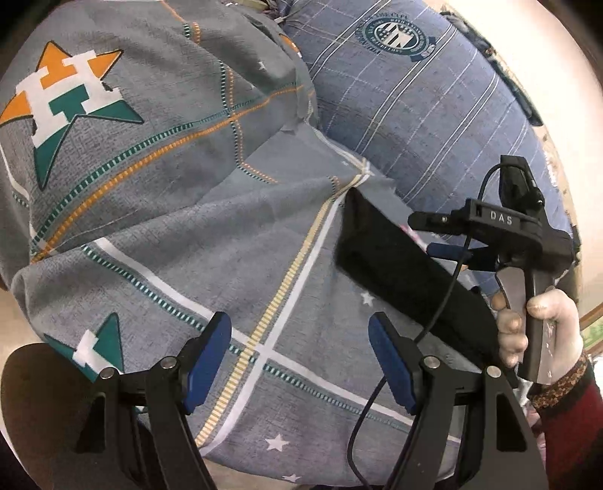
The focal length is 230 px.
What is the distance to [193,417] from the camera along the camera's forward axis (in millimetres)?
110

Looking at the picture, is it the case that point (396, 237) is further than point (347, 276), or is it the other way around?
point (396, 237)

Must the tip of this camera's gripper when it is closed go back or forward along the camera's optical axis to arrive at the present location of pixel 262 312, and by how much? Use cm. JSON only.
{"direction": "forward", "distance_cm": 3.5}

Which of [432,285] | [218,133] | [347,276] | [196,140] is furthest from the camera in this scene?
[432,285]

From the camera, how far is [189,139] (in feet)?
0.485

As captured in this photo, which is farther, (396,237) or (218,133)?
(396,237)

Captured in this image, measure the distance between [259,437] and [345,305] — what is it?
0.443 feet

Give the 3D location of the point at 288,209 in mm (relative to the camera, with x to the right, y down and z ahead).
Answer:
(-12, -42, 221)

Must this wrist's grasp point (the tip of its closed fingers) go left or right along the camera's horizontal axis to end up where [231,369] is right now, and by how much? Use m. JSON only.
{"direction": "left", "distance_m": 0.046}

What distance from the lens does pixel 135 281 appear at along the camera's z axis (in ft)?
0.410

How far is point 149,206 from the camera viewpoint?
124 millimetres

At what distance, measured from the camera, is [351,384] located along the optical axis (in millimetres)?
171

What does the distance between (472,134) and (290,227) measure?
490 mm

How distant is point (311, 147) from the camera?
337 millimetres

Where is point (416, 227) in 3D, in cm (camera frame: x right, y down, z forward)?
(10.5, -2.3, 19.0)

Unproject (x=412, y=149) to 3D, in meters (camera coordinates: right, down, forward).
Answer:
(0.235, -0.217, 0.413)

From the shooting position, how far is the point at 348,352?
184 mm

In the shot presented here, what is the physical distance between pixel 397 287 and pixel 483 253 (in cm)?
11.2

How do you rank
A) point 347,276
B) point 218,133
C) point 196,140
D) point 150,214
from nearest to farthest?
point 150,214, point 196,140, point 218,133, point 347,276

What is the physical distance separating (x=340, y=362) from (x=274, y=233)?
0.126 m

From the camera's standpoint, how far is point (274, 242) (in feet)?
0.658

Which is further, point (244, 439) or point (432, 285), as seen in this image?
point (432, 285)

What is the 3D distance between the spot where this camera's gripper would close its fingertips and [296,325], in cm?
4.8

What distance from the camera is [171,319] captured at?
130mm

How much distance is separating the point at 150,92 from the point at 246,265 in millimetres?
152

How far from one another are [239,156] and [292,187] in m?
0.071

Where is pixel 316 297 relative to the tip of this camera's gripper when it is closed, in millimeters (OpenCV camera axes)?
(14, 3, 64)
